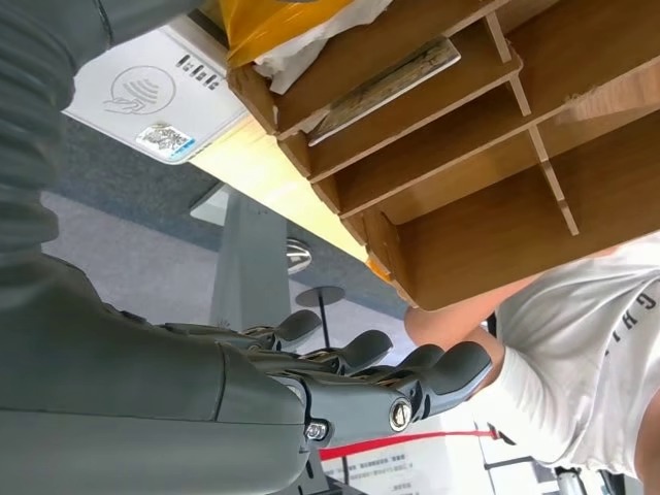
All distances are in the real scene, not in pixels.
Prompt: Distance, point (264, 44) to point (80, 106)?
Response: approx. 10.8 cm

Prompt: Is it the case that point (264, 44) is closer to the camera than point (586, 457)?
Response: yes

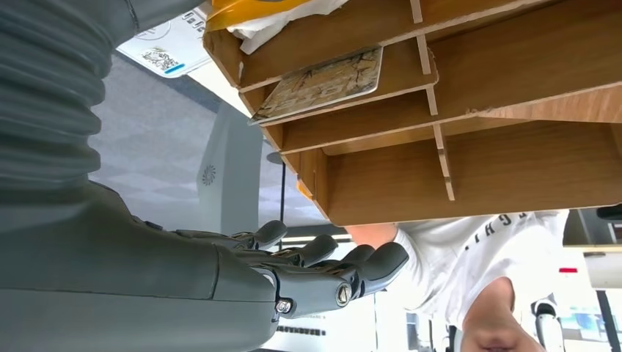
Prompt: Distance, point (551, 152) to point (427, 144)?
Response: approx. 7.3 cm

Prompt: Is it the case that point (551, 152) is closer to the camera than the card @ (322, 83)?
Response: no

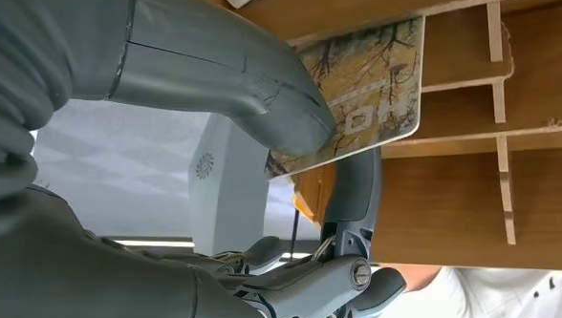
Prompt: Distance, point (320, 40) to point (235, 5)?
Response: approx. 4.2 cm

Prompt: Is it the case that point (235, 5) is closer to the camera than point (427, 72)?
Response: no

